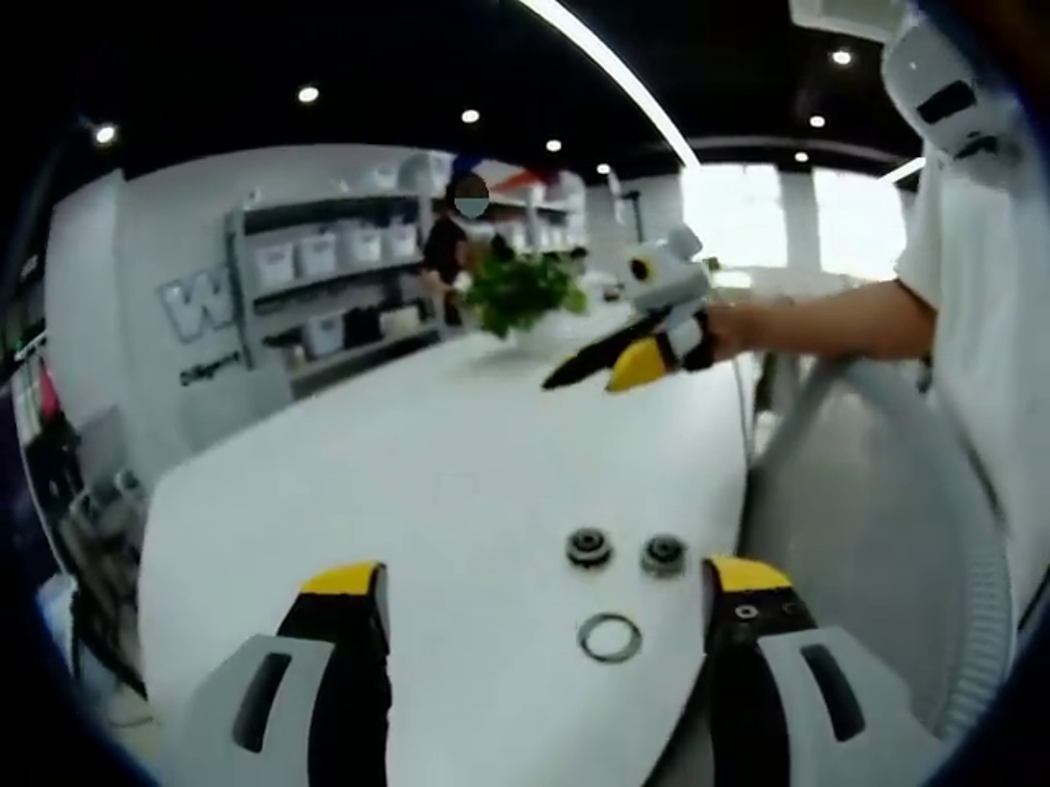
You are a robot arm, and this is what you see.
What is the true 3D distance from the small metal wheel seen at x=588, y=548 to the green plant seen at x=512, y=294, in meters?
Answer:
~0.749 meters
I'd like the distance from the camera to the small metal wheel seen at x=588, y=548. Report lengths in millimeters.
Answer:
~292 millimeters
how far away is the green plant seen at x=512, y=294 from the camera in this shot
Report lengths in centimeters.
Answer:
~90.2 centimeters
